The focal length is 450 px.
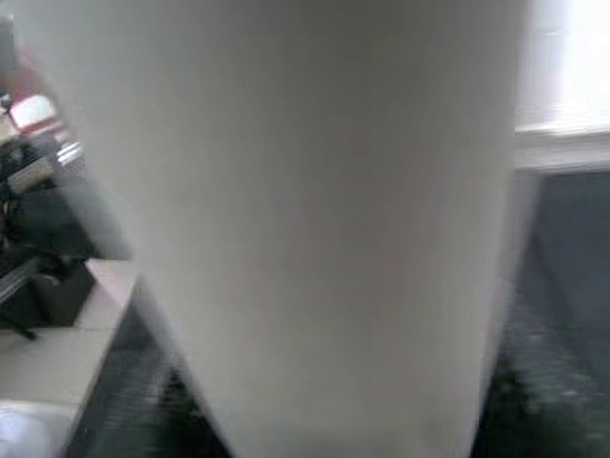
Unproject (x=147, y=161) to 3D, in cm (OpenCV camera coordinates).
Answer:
(-1.6, -0.7, 4.6)

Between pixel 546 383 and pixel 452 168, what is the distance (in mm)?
35

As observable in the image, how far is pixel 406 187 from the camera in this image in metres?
0.045

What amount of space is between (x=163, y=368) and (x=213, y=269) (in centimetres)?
2.4

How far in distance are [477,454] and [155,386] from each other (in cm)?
4.7

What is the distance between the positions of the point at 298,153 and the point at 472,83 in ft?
0.057

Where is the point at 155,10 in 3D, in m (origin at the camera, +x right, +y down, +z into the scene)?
(-0.013, -0.018, 0.038)

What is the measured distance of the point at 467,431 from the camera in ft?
0.210

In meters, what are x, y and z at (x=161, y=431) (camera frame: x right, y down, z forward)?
(-0.019, 0.027, 0.061)

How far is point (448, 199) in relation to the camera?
0.048 m

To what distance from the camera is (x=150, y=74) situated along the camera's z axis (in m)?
0.040

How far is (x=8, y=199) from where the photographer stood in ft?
0.572

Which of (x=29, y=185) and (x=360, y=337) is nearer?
(x=360, y=337)

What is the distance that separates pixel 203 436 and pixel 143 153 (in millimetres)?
42

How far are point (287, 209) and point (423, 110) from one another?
1.6cm

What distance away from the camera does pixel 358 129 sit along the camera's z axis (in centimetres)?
4.2

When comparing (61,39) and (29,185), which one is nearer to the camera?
(61,39)

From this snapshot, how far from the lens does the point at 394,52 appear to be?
3.9cm

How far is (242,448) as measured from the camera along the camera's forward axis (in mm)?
67

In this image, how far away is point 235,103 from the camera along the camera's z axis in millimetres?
40
